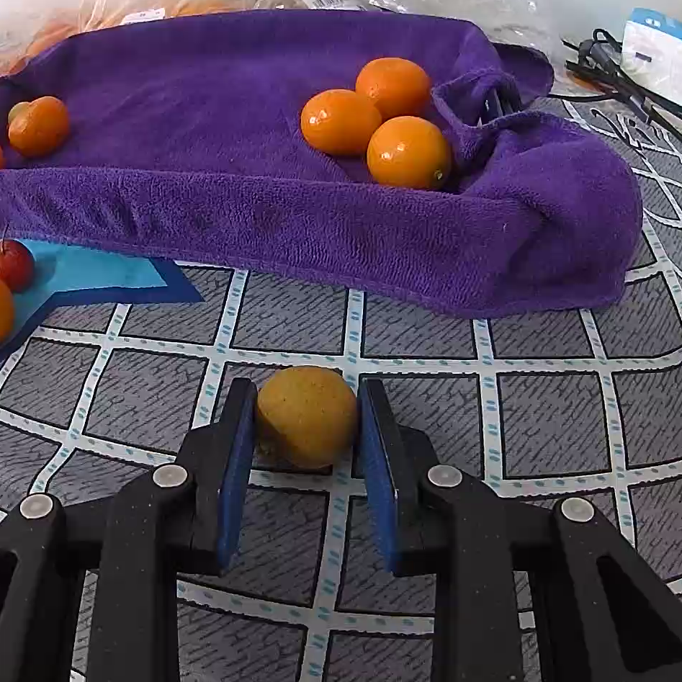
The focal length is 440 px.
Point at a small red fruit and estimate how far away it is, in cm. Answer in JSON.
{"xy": [11, 261], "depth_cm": 15.8}
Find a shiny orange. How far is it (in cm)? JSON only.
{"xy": [407, 151], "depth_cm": 16.2}
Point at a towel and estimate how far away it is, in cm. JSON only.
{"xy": [184, 158], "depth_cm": 20.9}
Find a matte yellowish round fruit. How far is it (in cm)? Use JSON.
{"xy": [307, 411], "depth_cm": 10.5}
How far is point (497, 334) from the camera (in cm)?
13.5
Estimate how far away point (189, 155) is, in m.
0.210
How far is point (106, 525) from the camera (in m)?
0.066
